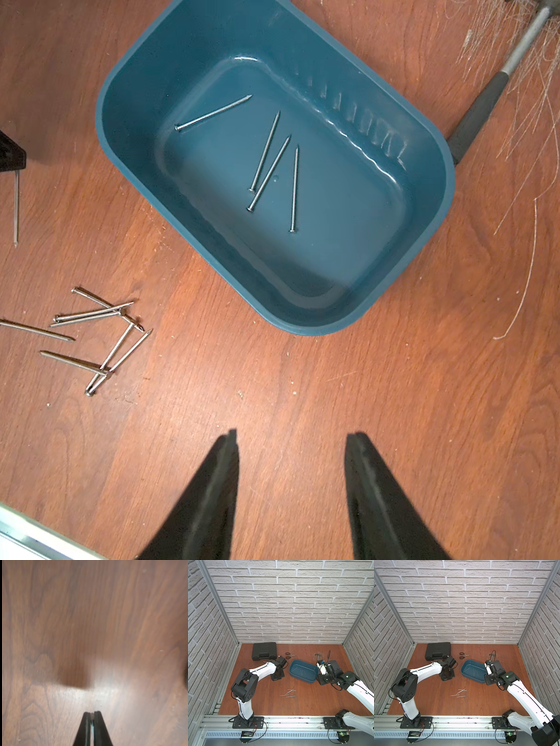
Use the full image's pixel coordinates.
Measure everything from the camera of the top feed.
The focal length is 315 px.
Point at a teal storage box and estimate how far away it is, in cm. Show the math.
Location: (434, 193)
Endpoints: (142, 35), (403, 269)
Apparent span = sqrt((403 - 142)**2 + (269 - 35)**2) = 351 px
Physical span ~ 24.4 cm
Distance = focal length * physical span / apparent span = 315 * 24.4 / 351 = 21.9 cm
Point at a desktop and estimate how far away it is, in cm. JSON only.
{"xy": [491, 387], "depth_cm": 24.8}
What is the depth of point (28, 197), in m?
0.290
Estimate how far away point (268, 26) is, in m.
0.248
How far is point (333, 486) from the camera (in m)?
0.251
